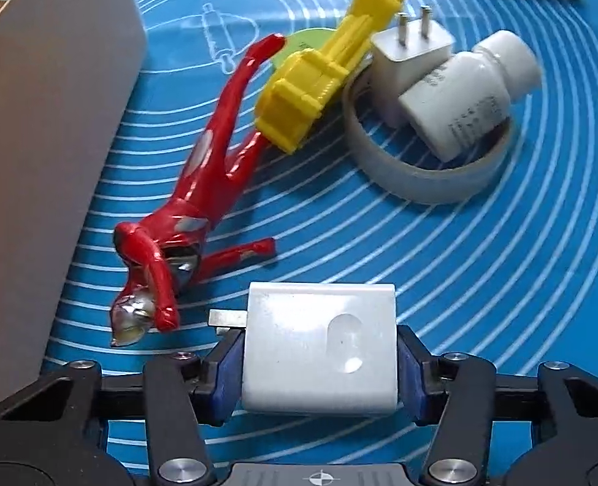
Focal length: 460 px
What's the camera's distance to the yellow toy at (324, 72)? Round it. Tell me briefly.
The depth is 18cm.
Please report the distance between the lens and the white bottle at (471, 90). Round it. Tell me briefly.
Close to 17cm.
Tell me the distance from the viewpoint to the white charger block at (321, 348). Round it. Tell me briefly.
I'd estimate 13cm.
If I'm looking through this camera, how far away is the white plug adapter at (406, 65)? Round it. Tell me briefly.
Approximately 19cm.
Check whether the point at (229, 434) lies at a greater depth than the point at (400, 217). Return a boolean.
false
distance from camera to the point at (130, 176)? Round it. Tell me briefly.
Around 23cm.
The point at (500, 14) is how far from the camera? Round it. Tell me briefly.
Roughly 26cm.
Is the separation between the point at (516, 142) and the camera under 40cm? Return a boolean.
true
